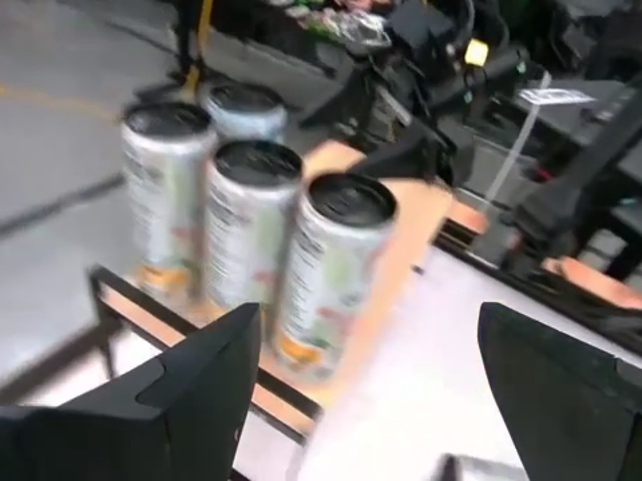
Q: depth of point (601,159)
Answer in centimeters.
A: 57.0 cm
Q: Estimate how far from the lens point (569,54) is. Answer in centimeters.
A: 37.6 cm
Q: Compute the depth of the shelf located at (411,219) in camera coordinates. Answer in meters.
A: 0.523 m
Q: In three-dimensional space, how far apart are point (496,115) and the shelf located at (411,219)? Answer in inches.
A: 28.6 in
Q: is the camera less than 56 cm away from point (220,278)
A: Yes
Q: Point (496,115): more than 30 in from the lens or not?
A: Yes
